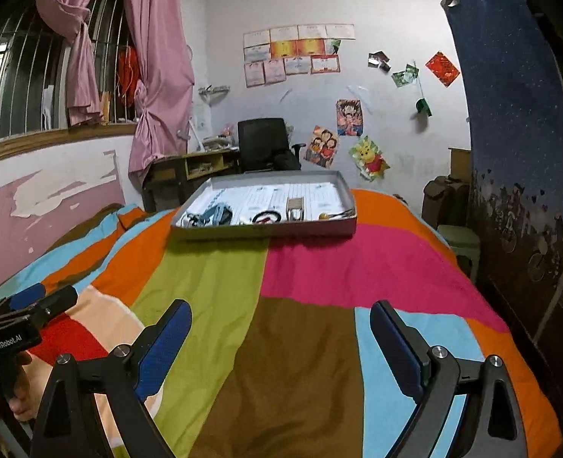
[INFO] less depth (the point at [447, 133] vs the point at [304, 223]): the point at [304, 223]
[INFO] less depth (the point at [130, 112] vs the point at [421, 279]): the point at [421, 279]
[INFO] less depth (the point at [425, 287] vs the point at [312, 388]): the point at [312, 388]
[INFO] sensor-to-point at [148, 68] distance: 116.2 centimetres
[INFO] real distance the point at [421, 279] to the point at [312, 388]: 23.6 centimetres
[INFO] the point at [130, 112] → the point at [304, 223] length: 151.1 centimetres
